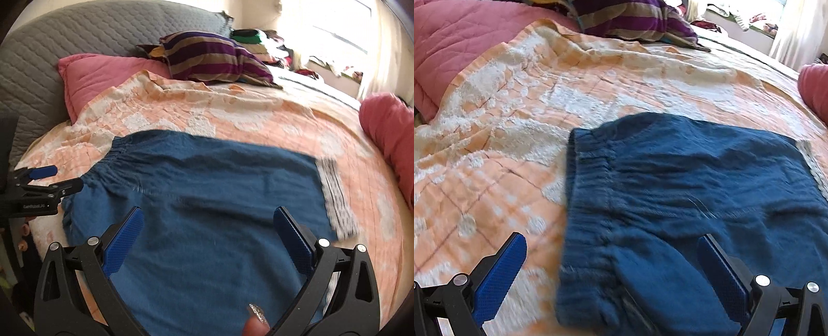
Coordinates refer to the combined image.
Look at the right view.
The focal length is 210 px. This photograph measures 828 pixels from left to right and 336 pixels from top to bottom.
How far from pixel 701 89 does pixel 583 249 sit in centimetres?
42.4

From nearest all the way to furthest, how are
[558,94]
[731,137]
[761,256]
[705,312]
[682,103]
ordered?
[705,312] < [761,256] < [731,137] < [558,94] < [682,103]

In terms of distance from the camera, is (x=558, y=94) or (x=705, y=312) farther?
(x=558, y=94)

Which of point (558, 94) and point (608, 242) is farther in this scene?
point (558, 94)

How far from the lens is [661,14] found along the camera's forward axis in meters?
0.586

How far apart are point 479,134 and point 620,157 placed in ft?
0.648

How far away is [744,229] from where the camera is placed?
0.579 ft

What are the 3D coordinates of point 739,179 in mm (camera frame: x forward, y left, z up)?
(243, -153, -14)

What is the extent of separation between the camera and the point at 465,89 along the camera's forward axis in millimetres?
247

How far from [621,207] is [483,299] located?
0.445ft

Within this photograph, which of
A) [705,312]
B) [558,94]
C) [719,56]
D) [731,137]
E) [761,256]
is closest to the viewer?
[705,312]

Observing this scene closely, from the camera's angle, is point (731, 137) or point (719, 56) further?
point (719, 56)

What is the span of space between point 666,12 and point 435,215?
0.834 m

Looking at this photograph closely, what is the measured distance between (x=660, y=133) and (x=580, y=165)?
0.110m

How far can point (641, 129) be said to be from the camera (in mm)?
267

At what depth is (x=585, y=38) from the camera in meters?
0.426

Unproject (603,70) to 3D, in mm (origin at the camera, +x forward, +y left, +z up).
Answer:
(415, 35, 209)

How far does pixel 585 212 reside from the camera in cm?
17.4

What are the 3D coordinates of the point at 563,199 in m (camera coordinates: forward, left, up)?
(0.200, 0.057, -0.031)

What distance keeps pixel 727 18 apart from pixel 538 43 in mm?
2693

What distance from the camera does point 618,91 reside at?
1.185 ft

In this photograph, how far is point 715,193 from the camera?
21.5cm

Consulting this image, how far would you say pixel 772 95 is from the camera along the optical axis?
20.12 inches
